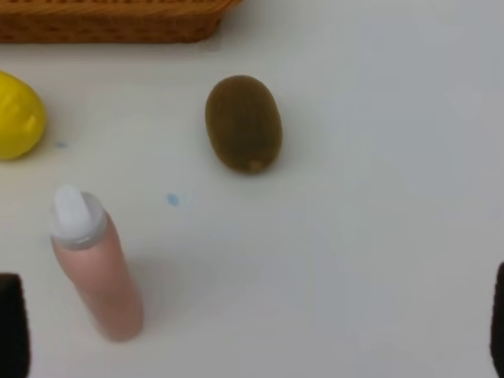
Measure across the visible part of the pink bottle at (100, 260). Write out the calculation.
True span ≈ 2.9 cm
Edges: (66, 273), (122, 252)
Span in pixels = √((122 − 66)² + (273 − 252)²) = 60 px
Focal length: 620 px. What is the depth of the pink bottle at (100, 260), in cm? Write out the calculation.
Depth = focal length × true span ÷ span in pixels = 620 × 2.9 ÷ 60 = 30.0 cm
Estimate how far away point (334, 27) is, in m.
0.568
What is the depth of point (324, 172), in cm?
46.8
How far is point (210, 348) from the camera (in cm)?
38.4
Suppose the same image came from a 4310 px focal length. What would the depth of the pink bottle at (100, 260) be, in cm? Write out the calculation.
Depth = focal length × true span ÷ span in pixels = 4310 × 2.9 ÷ 60 = 208.3 cm
